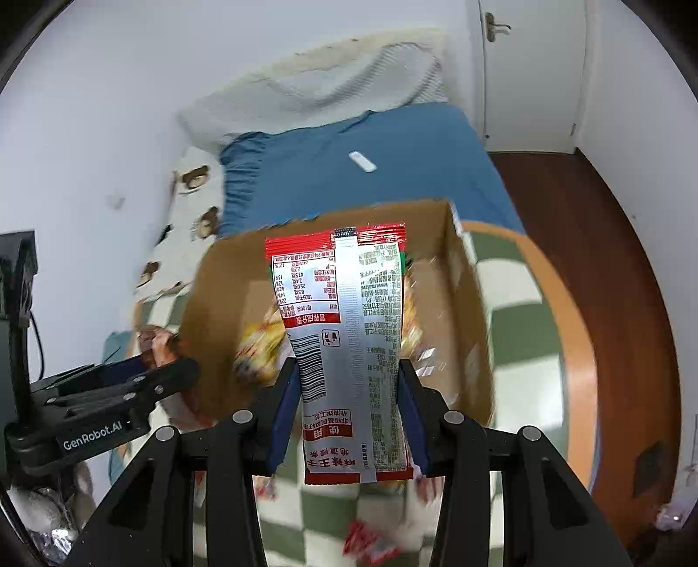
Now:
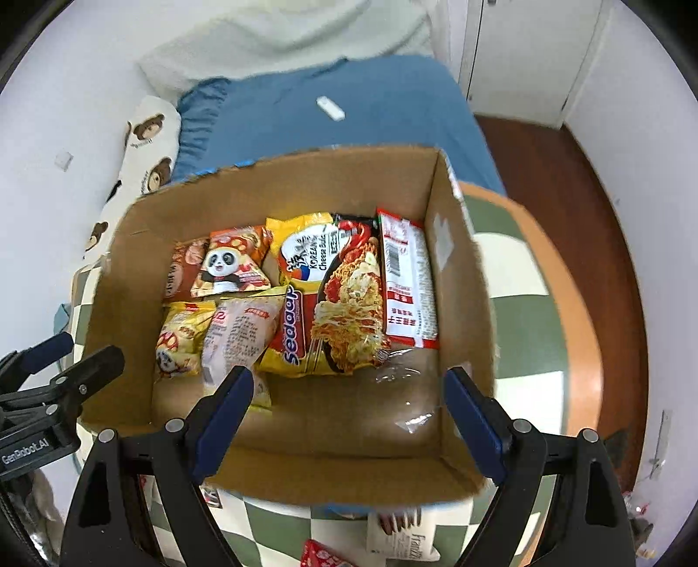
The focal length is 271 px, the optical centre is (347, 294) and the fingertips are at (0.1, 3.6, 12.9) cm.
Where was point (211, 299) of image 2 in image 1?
[281, 322]
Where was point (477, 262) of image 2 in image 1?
[476, 284]
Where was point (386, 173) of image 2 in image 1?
[411, 220]
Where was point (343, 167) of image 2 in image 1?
[379, 218]
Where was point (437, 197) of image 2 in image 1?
[450, 234]
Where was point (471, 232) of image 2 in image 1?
[473, 261]
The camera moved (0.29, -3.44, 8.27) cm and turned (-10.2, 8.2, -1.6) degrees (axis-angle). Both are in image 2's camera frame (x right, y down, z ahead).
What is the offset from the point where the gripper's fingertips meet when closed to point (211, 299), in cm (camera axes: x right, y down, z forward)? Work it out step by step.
In image 1: (281, 322)
Lens distortion: small
Corrected for the turn = (281, 322) rotated by (10.2, -8.2, 1.6) degrees = (238, 271)
Disparity in y = 271 - 299 = -28 px
Pixels from centre = 271 - 294 = -23 px
Depth = (focal length · move down - pixels from centre · move ahead) / disparity = (271 · (-3.44) - (-23) · 8.27) / (-28) = (-932.24 - (-190.21)) / (-28) = -742.03 / (-28) = 26.5 cm
Right of the camera ≈ -14.6 cm
Down from the camera ≈ 0.5 cm
Offset = (right, down, depth) - fingertips = (-14.6, 0.5, 26.5) - (0.1, 3.6, 12.9) = (-14.7, -3.1, 13.6) cm
Between the fingers? no
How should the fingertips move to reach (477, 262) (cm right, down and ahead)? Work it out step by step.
In image 1: (476, 284)
Lens distortion: small
Corrected for the turn = (476, 284) rotated by (10.2, -8.2, 1.6) degrees = (434, 240)
Disparity in x = 434 - 477 = -43 px
Pixels from centre = 434 - 347 = 87 px
Depth = (focal length · move right - pixels from centre · move ahead) / disparity = (271 · 0.29 - 87 · 8.27) / (-43) = (78.59 - 719.49) / (-43) = -640.9 / (-43) = 14.9 cm
Right of the camera ≈ 7.9 cm
Down from the camera ≈ -1.9 cm
Offset = (right, down, depth) - fingertips = (7.9, -1.9, 14.9) - (0.1, 3.6, 12.9) = (7.8, -5.5, 2.0) cm
Between the fingers? no
